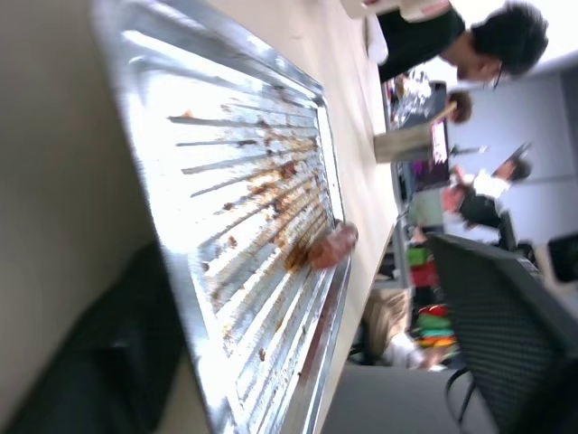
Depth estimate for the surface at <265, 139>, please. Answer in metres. 0.169
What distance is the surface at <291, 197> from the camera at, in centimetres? 19.6
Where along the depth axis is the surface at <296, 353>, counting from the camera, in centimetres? 16.7
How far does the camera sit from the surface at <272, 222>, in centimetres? 16.6
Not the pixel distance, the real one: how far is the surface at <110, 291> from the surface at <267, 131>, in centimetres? 11.9
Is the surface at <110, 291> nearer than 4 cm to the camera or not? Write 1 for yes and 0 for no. 0
